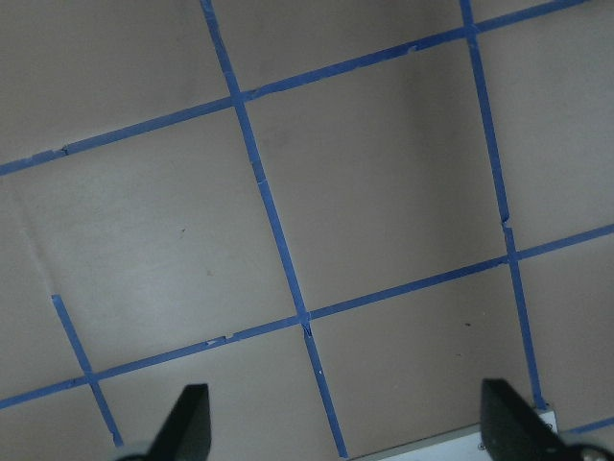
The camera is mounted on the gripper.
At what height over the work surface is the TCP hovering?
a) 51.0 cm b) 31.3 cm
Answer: b)
